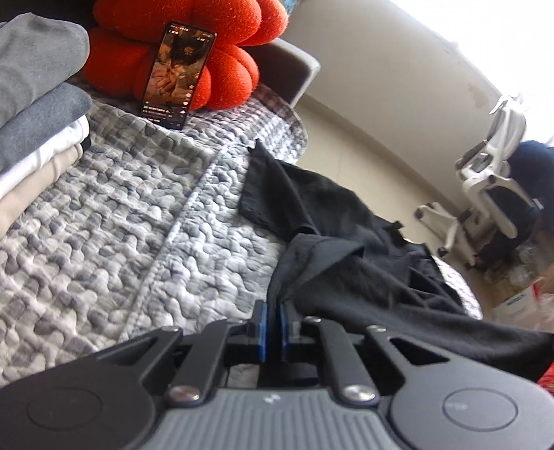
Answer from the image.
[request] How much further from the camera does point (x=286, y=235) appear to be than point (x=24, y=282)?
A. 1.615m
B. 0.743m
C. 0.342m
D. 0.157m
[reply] D. 0.157m
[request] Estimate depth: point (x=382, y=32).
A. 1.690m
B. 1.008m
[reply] A. 1.690m
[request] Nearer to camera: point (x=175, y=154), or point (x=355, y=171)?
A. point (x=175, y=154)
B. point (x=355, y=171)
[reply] A. point (x=175, y=154)
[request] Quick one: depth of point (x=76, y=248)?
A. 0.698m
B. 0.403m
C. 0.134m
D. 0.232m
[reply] D. 0.232m
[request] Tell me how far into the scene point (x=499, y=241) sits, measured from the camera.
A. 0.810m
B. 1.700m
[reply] B. 1.700m
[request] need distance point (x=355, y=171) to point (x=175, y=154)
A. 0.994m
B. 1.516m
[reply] B. 1.516m
